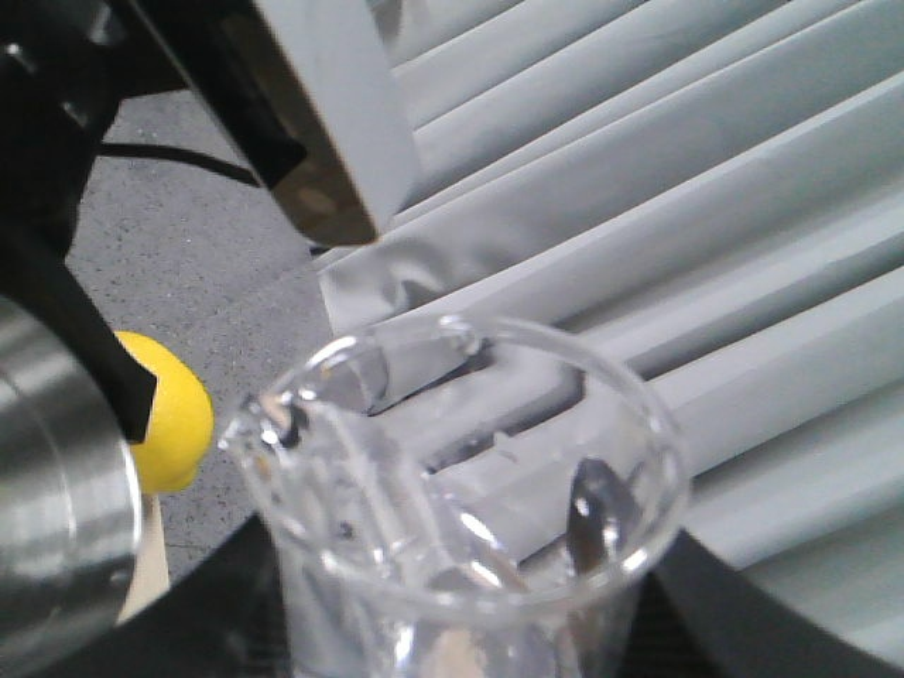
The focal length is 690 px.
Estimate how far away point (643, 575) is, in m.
0.08
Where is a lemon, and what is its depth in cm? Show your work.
Location: (180, 424)
Edges: (160, 344), (180, 489)
Size in the image = √((180 - 160)² + (489 - 344)²) = 146 px
Physical size ≈ 7.1 cm
Distance = focal length × physical size / size in the image = 690 × 7.1 / 146 = 33.6 cm
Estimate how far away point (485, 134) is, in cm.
78.9
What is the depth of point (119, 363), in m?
0.15
